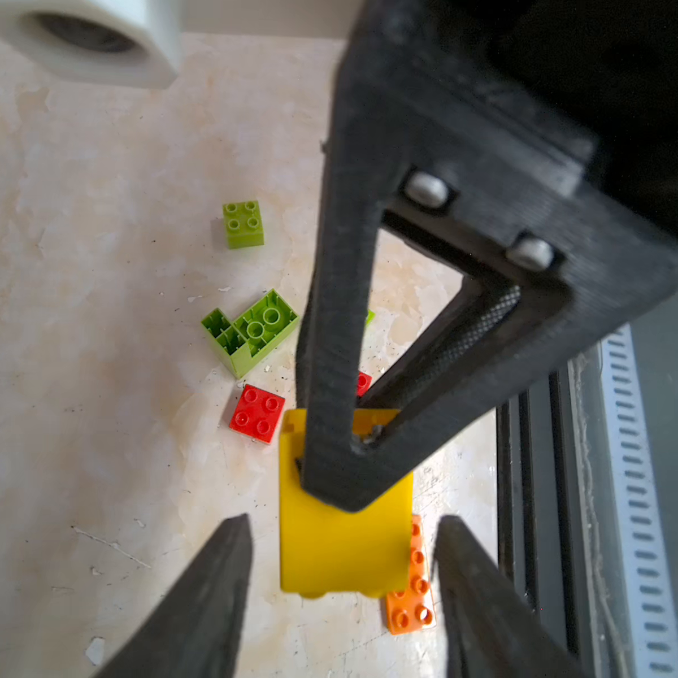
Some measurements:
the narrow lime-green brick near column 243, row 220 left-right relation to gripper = Left
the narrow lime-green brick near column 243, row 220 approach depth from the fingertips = 27 cm
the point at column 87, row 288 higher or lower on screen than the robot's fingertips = Higher
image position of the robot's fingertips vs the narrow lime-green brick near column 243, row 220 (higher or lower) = Lower
